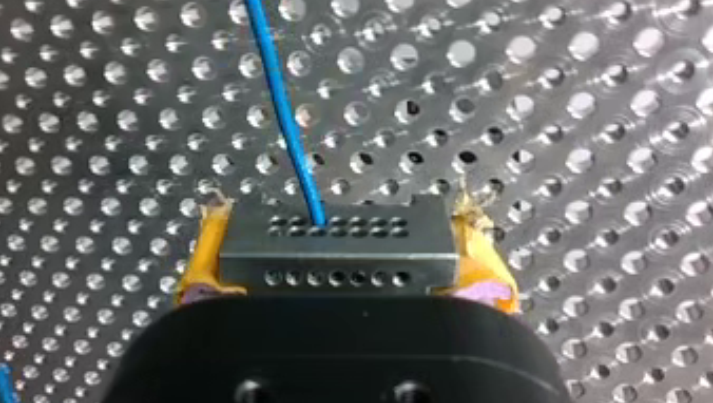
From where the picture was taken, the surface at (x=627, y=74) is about 212mm away.
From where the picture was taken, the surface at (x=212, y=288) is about 114mm away.
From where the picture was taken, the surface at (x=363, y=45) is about 227mm away.
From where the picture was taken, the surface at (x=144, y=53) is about 247mm away.
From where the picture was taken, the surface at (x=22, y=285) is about 315mm away.
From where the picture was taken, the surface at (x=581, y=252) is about 241mm away.
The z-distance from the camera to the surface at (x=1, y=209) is 299mm.
